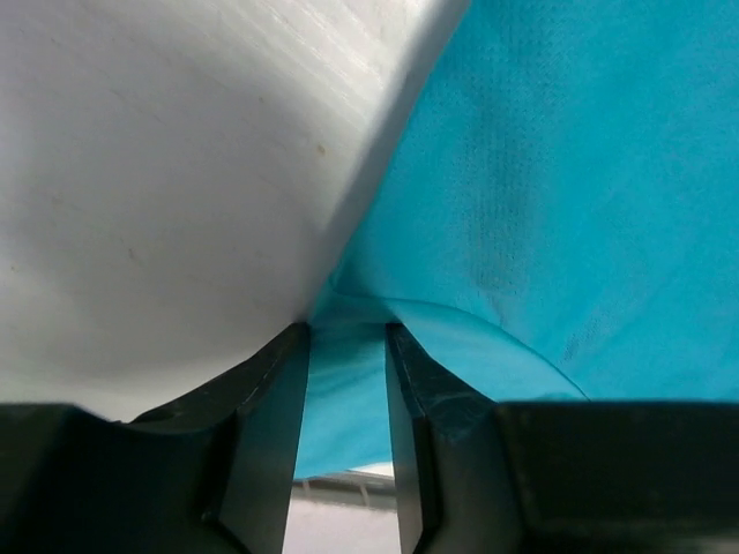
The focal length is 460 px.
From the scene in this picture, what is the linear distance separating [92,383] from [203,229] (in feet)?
0.248

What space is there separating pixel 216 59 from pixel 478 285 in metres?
0.098

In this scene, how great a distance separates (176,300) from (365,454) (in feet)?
0.446

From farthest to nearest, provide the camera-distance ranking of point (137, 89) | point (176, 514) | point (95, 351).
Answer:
point (95, 351) → point (137, 89) → point (176, 514)

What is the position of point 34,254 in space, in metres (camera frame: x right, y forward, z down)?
(-0.078, 0.107, -0.006)

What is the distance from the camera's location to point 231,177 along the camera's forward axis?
103 millimetres

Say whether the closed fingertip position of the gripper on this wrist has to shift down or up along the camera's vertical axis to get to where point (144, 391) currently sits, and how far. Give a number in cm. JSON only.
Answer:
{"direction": "down", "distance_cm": 2.1}

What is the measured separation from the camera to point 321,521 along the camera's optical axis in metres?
0.295

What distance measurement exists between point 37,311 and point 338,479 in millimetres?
181

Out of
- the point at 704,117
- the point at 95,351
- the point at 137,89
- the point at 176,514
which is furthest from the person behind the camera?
the point at 95,351

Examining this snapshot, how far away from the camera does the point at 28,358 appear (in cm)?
13.3

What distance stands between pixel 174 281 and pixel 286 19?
0.072 meters

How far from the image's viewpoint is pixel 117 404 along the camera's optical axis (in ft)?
0.519

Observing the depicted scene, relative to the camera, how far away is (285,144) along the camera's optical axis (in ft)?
0.329

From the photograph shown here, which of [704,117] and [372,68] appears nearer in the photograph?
[372,68]

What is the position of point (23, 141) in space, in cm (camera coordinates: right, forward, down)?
(-6.6, 8.8, -2.7)

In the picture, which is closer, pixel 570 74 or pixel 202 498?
pixel 202 498

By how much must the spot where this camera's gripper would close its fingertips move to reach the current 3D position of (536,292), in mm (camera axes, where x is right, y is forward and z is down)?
(64, 3, -13)

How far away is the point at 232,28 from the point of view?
82 mm

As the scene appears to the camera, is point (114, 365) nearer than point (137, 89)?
No

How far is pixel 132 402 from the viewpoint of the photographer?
15.9 centimetres

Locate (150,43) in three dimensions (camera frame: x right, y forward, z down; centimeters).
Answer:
(-3.8, 8.0, -4.3)

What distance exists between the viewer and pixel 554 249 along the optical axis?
5.46 inches

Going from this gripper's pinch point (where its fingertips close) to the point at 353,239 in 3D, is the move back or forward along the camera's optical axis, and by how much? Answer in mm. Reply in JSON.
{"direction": "back", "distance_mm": 25}

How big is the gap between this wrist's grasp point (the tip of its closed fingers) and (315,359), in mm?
17

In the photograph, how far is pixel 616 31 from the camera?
0.094 m

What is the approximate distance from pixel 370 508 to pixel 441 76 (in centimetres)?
27.9
